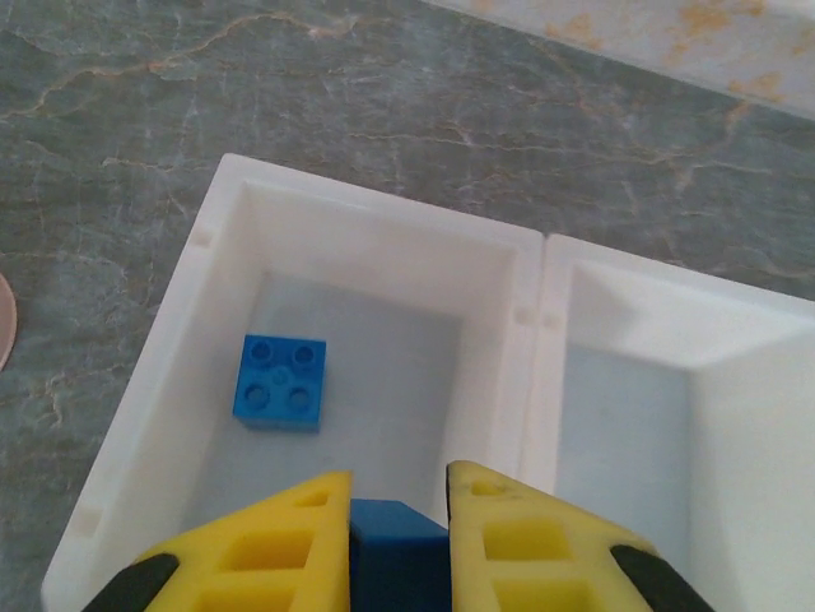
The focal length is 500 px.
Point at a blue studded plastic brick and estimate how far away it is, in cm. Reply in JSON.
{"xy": [278, 394], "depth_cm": 18.8}
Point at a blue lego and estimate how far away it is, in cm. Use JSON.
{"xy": [400, 548], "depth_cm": 8.3}
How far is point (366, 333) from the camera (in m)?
0.24
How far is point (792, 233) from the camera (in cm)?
30.5
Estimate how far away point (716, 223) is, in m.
0.30
